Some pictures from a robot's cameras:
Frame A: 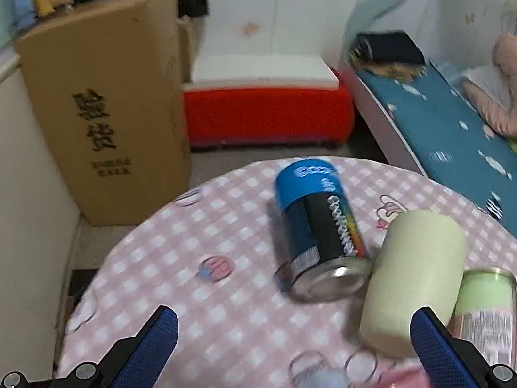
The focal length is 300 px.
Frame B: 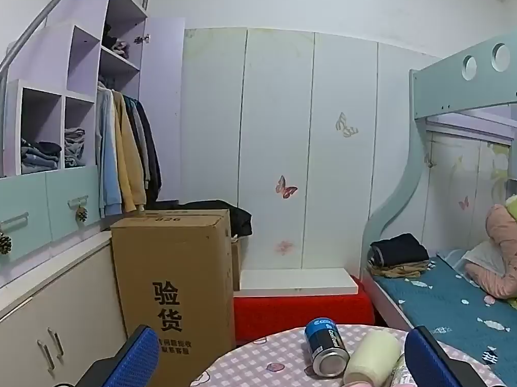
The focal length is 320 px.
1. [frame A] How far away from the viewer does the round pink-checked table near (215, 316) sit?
Its depth is about 23.1 cm.
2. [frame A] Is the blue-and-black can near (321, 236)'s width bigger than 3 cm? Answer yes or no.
Yes
